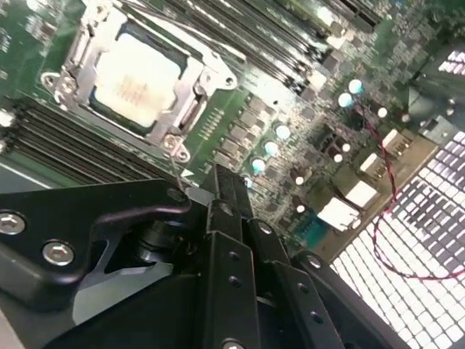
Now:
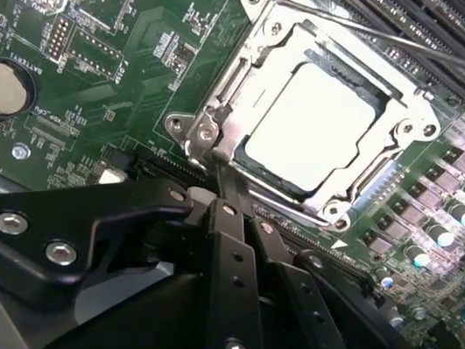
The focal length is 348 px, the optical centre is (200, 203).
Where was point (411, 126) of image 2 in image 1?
[209, 77]
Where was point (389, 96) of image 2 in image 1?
[188, 56]
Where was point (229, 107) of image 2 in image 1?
[79, 66]
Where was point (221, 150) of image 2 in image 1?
[79, 97]
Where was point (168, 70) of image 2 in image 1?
[38, 42]
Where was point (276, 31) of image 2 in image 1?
[99, 11]
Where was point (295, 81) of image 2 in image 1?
[118, 45]
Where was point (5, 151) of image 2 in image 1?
out of view
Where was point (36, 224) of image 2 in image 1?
on the gripper
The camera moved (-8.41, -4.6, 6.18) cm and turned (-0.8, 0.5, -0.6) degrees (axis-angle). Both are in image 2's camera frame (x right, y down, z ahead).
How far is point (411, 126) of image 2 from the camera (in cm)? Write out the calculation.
In image 1: (209, 77)
Lens distortion: small
With the camera's turn undone = (209, 77) rotated by (0.8, -0.5, 0.6) degrees = (207, 72)
Disparity in x = 207 - 411 = -204 px
Pixels from centre = 207 - 200 = 7 px
Depth = (focal length * move right - pixels from centre * move ahead) / disparity = (348 * (-8.41) - 7 * 6.18) / (-204) = (-2926.68 - 43.26) / (-204) = -2969.94 / (-204) = 14.6 cm
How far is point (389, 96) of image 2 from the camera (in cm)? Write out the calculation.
In image 1: (188, 56)
Lens distortion: small
With the camera's turn undone = (188, 56) rotated by (0.8, -0.5, 0.6) degrees = (186, 50)
Disparity in x = 186 - 389 = -203 px
Pixels from centre = 186 - 200 = -14 px
Depth = (focal length * move right - pixels from centre * move ahead) / disparity = (348 * (-8.41) - (-14) * 6.18) / (-203) = (-2926.68 - (-86.52)) / (-203) = -2840.16 / (-203) = 14.0 cm
